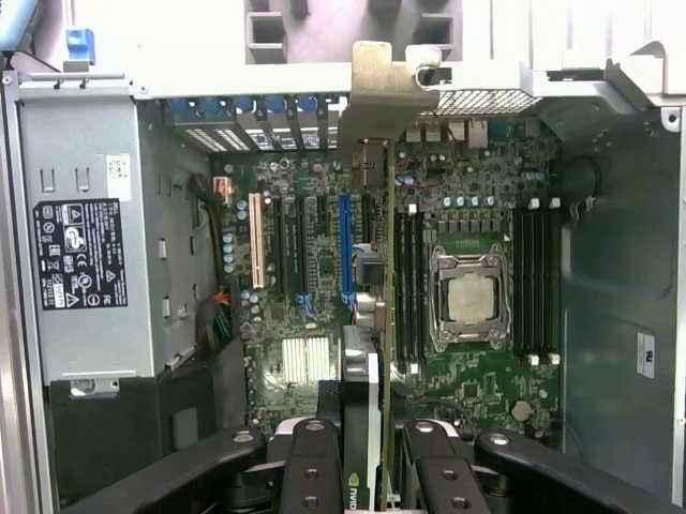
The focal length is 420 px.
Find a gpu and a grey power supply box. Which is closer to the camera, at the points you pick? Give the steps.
Gpu: pixel (360, 369), depth: about 12.5 cm
Grey power supply box: pixel (91, 236), depth: about 24.5 cm
Comparison: 12.5 < 24.5
Closer to the camera: gpu
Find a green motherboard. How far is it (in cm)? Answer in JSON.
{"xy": [304, 252], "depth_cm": 39.5}
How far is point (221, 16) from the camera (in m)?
0.394
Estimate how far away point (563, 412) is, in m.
0.411
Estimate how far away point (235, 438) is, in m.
0.098
